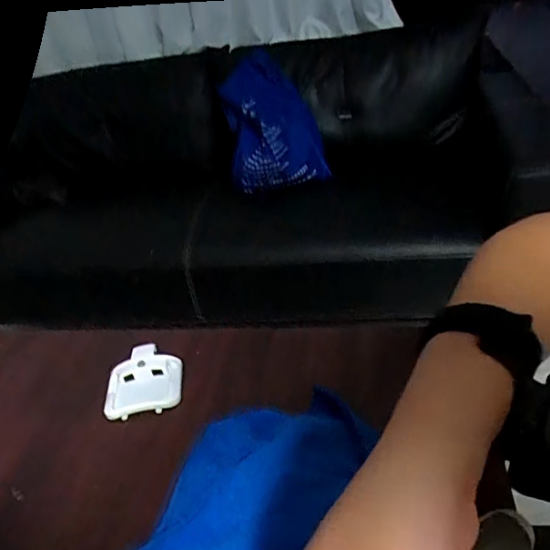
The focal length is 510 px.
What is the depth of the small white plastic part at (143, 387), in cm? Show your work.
Edges: (108, 382), (182, 382)
Real size ≈ 7.2 cm
Size in the image = 182 − 108 = 74 px
Depth = focal length × real size / size in the image = 510 × 7.2 / 74 = 49.6 cm
